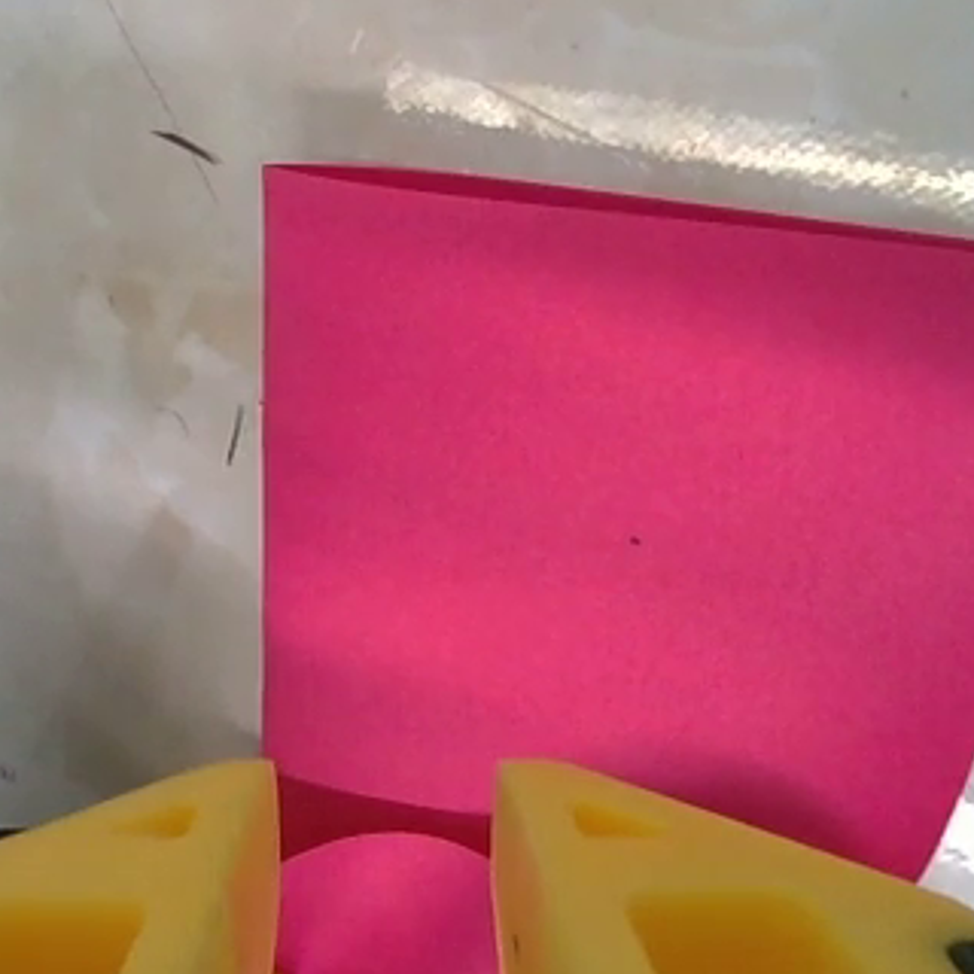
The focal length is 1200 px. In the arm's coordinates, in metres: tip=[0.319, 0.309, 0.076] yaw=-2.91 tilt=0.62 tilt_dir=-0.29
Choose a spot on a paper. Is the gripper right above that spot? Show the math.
Paper: pixel (655, 494)
Going straight down, the gripper lands at: (657, 581)
Offset right in the picture ~ 0.000 m
Offset up in the picture ~ 0.011 m
Picture right, in the arm's axes = (cos(yaw), sin(yaw)) = (cos(-2.91), sin(-2.91)) = (-0.973, -0.230)
Picture up, in the arm's axes = (-sin(yaw), cos(yaw)) = (0.230, -0.973)
Move = offset right * picture right + offset up * picture up = 0.000 * (-0.973, -0.230) + 0.011 * (0.230, -0.973) = (0.003, -0.011) m
Target = tip + move = (0.319, 0.309) + (0.003, -0.011) = (0.322, 0.298) m
Distance to move = sqrt(0.003**2 + (-0.011)**2) = 0.011 m
Lined up (within 0.02 m)? 0.011 < 0.02, so yes
